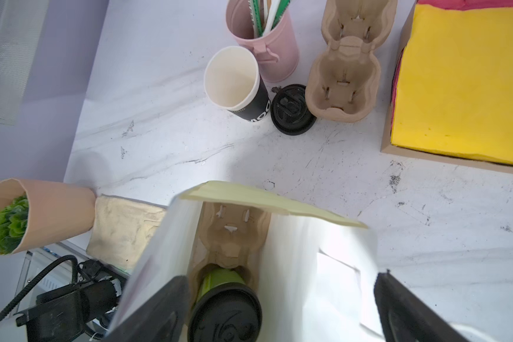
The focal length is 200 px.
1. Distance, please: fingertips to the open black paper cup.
Around 31.6 cm.
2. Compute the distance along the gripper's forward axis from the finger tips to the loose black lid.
Around 30.6 cm.
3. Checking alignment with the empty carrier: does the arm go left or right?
Right.
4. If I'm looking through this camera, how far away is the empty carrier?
Around 34.2 cm.
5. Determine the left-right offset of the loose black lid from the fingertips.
2.7 cm right.
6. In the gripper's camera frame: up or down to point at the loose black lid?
Up.
